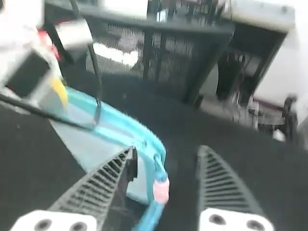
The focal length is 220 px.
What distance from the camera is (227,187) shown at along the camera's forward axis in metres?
0.089

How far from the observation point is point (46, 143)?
388 mm

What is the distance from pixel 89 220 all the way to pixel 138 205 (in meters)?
0.273

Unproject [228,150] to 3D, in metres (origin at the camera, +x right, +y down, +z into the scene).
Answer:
(0.134, 0.065, 0.415)

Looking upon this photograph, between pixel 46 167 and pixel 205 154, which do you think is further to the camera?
pixel 46 167

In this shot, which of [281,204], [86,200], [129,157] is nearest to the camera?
[86,200]

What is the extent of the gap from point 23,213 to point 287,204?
0.402 meters

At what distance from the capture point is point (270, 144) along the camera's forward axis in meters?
0.434

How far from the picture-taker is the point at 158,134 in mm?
425

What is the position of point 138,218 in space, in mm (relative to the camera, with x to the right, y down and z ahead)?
(-29, 149, 317)

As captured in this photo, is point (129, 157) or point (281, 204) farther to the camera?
point (281, 204)

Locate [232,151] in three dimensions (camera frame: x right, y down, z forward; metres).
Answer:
(0.141, 0.069, 0.413)

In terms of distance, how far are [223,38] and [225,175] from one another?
40.9 cm

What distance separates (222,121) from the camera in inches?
18.31

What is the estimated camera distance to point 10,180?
0.338 metres

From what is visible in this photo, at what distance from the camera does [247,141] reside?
433mm

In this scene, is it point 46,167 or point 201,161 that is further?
point 46,167

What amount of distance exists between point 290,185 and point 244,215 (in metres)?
0.371

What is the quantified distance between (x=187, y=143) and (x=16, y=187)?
0.293 metres

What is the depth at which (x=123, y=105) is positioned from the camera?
472 millimetres

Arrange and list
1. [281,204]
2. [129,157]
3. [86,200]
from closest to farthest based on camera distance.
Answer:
[86,200], [129,157], [281,204]

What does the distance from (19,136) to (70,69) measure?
0.236 m

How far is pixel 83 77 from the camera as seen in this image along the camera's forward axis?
0.543m
